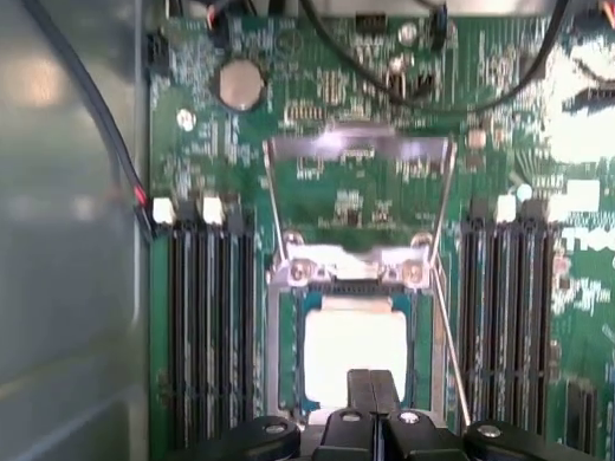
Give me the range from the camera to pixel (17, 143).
~135mm.
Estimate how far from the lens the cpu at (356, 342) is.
~192mm.
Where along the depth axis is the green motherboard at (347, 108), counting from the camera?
~202mm.
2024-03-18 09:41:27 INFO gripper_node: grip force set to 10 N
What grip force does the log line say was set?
10 N
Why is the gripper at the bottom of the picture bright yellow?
It isn't yellow; the gripper is black, with silver screws.
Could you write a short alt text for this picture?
A black gripper hovers over a green circuit board with an open processor socket and rows of dark slots.
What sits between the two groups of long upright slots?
The processor socket, with its metal frame raised, sits between the two groups of slots.
